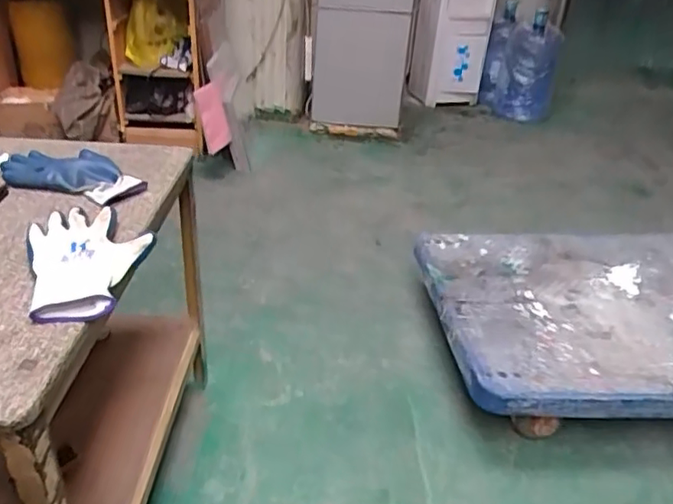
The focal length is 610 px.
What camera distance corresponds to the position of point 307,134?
8.277ft

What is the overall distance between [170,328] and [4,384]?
623 millimetres

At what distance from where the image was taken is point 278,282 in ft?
5.475

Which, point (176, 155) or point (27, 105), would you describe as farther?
point (27, 105)

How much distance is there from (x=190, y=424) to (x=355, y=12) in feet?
5.954

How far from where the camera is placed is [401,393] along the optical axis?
49.81 inches

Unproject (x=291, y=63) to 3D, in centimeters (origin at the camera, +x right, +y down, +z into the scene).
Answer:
(-18.5, -77.9, 249.7)

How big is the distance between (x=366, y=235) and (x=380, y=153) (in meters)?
0.602

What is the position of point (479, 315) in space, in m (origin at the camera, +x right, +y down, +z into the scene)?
(0.292, 0.131, 1.273)

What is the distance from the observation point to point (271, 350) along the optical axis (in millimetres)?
1360

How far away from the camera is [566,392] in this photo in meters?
1.083

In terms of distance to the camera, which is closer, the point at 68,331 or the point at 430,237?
the point at 68,331

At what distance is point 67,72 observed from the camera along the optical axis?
2.189 m

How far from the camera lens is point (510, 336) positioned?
3.940 ft

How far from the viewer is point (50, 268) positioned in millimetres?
660

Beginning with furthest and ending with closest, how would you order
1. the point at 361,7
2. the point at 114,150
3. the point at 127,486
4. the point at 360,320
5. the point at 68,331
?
1. the point at 361,7
2. the point at 360,320
3. the point at 114,150
4. the point at 127,486
5. the point at 68,331

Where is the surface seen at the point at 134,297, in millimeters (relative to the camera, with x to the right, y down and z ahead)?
(-544, 123, 1609)

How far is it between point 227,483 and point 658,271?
3.562 feet

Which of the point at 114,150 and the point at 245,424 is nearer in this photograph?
the point at 114,150

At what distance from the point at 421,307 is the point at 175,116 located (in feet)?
4.009

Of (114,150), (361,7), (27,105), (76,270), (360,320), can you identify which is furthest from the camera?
(361,7)

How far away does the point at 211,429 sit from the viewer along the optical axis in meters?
1.154

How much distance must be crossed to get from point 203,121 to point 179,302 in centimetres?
74.4
